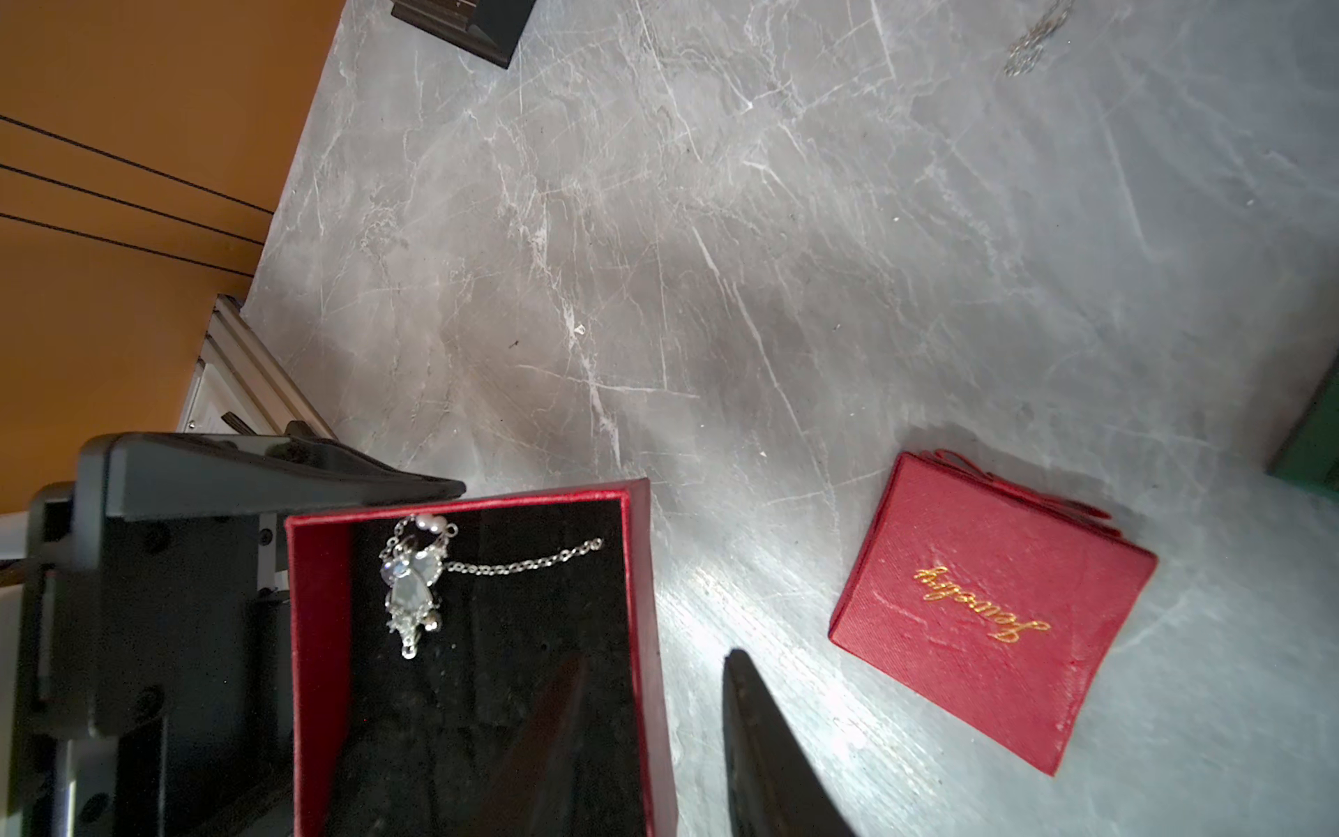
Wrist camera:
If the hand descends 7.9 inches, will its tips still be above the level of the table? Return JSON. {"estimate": false}
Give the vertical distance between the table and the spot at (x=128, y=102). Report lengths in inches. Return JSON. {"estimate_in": 4}
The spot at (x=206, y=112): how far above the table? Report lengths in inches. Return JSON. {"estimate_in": 2}
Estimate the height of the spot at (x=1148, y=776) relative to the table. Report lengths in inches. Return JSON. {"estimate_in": 0}
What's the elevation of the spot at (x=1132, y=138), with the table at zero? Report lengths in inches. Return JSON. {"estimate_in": 0}
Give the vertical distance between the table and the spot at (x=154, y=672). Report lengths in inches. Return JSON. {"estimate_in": 7}
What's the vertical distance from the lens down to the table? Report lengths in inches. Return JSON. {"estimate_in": 10}
